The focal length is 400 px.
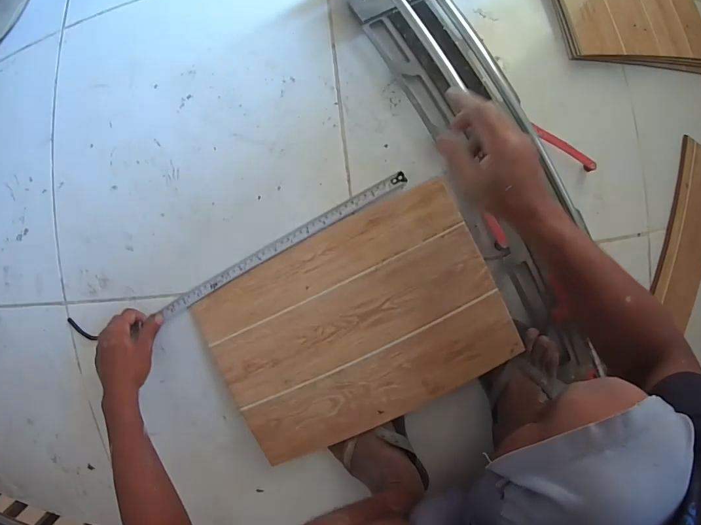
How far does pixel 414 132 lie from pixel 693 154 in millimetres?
568

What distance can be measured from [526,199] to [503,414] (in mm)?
339

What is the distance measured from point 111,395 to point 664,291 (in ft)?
2.934

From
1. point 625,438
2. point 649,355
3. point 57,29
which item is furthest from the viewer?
point 57,29

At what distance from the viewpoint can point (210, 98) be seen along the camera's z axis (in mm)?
539

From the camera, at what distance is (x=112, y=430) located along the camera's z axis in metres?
0.416

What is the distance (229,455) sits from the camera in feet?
1.930

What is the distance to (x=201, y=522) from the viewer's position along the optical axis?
24.18 inches

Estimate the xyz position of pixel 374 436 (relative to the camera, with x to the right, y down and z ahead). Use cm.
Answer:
(3.2, 24.9, 53.6)

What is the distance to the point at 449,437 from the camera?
1.944 ft

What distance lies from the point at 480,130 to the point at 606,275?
7.84 inches

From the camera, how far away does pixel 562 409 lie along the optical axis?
23.1 cm

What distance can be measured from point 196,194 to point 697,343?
96.6 centimetres

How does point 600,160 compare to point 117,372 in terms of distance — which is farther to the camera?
point 600,160

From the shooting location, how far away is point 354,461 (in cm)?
56.2

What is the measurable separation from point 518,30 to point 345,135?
344mm

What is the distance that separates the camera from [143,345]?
501 millimetres

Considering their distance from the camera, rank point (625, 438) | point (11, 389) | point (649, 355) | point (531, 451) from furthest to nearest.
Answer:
1. point (11, 389)
2. point (649, 355)
3. point (531, 451)
4. point (625, 438)

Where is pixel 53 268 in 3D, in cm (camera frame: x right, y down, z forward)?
(-52.4, 2.1, 57.0)

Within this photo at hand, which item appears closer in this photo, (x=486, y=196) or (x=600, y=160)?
(x=486, y=196)

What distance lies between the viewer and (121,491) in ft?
1.217

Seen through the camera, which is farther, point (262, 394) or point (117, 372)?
point (262, 394)

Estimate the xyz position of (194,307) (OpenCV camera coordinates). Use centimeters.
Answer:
(-23.1, 6.9, 56.5)
